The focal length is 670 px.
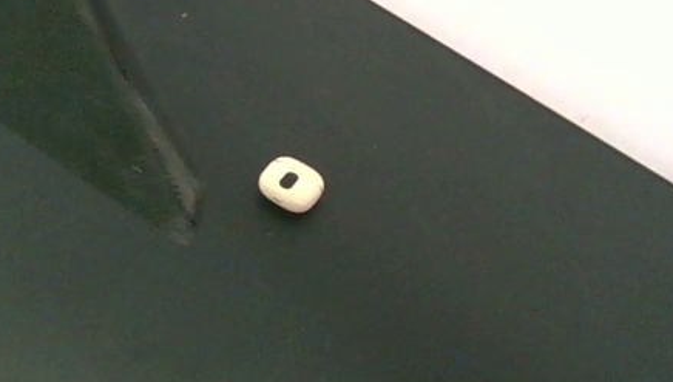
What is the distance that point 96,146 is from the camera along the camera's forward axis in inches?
4.48

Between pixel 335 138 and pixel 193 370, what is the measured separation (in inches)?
10.40

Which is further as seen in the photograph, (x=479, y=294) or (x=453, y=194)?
(x=453, y=194)

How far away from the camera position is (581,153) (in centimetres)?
68.8

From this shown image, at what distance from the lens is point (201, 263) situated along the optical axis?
1.768 ft

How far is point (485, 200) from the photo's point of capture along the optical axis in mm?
631

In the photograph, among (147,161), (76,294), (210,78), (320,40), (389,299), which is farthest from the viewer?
(320,40)

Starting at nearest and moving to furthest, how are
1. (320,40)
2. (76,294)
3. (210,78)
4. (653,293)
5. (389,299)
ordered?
1. (76,294)
2. (389,299)
3. (653,293)
4. (210,78)
5. (320,40)

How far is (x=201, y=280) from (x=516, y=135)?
0.35 meters

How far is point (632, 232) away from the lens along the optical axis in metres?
0.63

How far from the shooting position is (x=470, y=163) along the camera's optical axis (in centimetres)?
65.6

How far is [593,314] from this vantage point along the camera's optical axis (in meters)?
0.57

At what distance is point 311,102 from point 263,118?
55 millimetres

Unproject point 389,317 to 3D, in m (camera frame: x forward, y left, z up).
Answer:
(0.538, -0.041, -0.099)

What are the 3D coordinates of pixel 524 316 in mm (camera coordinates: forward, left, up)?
(559, -150, -100)

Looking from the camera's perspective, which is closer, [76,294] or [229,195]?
[76,294]

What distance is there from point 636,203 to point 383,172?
244 mm

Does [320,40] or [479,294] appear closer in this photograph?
[479,294]

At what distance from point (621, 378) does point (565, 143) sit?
24.8 cm

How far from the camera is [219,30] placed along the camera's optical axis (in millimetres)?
724

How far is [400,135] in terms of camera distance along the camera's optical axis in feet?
2.18

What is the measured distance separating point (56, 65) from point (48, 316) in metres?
0.44

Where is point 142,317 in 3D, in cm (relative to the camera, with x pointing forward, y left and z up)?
(50.3, 14.7, -9.6)
